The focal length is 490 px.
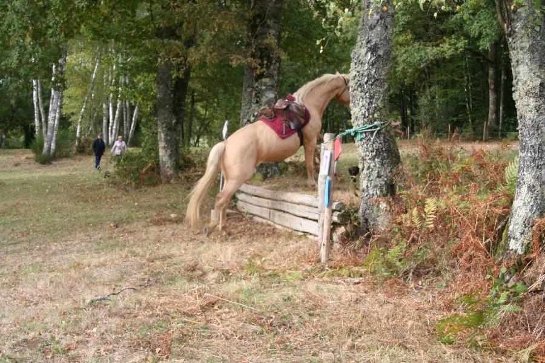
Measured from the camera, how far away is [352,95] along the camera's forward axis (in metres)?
7.07

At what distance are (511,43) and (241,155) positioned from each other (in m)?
4.61

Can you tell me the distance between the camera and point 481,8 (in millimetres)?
21328

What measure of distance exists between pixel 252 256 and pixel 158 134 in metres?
8.97

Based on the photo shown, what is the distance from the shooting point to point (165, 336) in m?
4.46

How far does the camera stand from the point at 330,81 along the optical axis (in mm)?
9234

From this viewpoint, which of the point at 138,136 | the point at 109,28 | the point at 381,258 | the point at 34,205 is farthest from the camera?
the point at 138,136

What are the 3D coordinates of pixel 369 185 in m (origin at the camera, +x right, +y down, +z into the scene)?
(1.34, 0.05, 6.83)

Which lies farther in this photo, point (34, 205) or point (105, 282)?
point (34, 205)

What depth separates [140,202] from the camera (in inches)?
498

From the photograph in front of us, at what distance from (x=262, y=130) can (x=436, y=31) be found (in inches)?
922

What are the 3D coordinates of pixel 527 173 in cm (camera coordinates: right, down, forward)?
(248, -8, 479)

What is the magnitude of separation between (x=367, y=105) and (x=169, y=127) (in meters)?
9.31

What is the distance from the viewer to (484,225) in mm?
5215

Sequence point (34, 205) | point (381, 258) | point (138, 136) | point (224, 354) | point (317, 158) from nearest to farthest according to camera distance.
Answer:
point (224, 354)
point (381, 258)
point (317, 158)
point (34, 205)
point (138, 136)

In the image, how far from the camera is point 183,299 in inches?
213

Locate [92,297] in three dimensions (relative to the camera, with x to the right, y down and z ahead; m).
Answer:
(-2.04, 1.32, 5.58)

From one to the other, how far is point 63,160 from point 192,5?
760 inches

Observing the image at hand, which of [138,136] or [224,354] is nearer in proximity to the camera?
[224,354]

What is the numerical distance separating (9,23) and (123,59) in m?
6.56

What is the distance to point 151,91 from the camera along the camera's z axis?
1691 centimetres

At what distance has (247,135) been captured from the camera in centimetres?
852

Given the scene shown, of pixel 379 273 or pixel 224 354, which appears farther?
pixel 379 273
